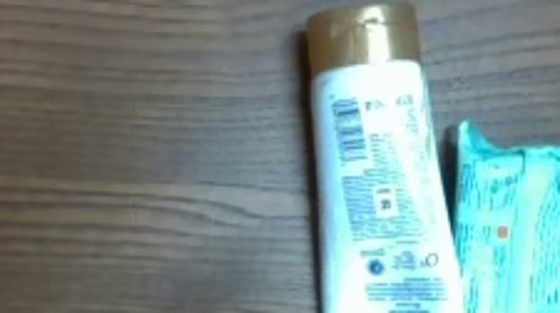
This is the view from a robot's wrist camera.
Does the width of the gold cap at (369, 33) exceed 5 cm?
no

camera frame: the location of the gold cap at (369, 33) relative to the barcode label at (347, 110), as left/right, up/down, forward/back distances?
right 0.9 cm, then up 3.2 cm, then back 0.1 cm

